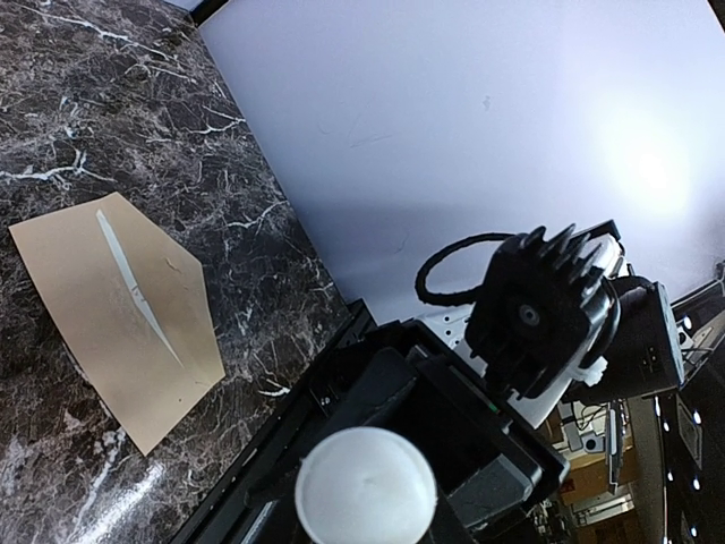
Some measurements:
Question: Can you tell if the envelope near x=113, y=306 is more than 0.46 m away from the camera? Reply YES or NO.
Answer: NO.

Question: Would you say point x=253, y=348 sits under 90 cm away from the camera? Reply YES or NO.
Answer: YES.

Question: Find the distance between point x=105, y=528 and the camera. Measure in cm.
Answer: Depth: 20.2 cm.

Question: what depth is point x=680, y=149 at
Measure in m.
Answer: 0.514 m.

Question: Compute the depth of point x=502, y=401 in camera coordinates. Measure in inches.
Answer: The depth is 5.9 in.

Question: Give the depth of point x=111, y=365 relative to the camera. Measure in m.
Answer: 0.272 m from the camera.

